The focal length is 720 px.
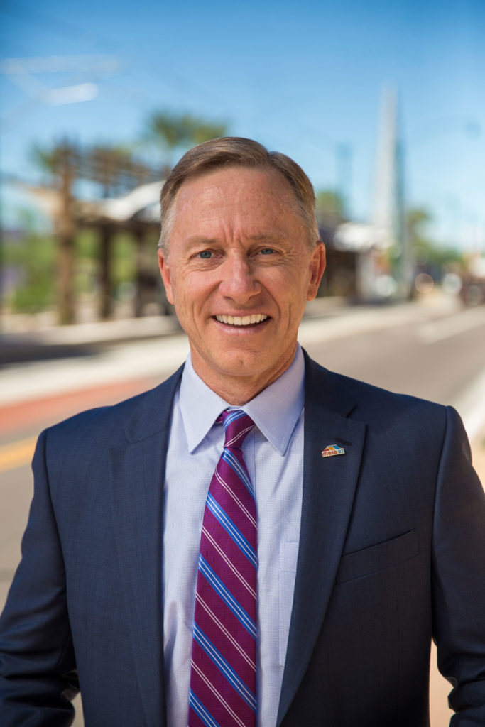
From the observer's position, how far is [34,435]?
8.21m

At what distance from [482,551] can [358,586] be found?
0.94 feet

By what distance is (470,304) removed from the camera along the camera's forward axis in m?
32.1

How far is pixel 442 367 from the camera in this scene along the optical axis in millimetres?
12672

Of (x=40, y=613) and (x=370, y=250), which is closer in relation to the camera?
(x=40, y=613)

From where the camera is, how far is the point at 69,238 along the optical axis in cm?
2014

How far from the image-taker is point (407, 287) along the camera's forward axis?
40062 millimetres

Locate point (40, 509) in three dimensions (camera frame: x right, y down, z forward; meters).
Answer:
(-0.45, 0.32, 1.59)

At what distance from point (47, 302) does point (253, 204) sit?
1115 inches

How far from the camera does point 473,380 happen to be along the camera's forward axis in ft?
35.7

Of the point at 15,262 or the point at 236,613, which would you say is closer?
the point at 236,613

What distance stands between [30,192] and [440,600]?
65.5ft

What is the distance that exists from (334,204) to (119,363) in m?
48.2

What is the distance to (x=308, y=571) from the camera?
1427mm

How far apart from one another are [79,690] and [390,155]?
49256 millimetres

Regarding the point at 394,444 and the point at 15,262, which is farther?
the point at 15,262

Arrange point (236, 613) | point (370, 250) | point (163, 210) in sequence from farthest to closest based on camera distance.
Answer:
point (370, 250), point (163, 210), point (236, 613)

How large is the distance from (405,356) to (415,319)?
11.8 meters

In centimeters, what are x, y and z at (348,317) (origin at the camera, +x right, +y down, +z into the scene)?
(395, -171, 2692)

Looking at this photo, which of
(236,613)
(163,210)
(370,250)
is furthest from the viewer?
(370,250)

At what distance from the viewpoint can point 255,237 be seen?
154 cm

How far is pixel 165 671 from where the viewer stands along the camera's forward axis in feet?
4.87

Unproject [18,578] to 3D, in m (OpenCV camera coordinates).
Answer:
(-0.49, 0.47, 1.59)
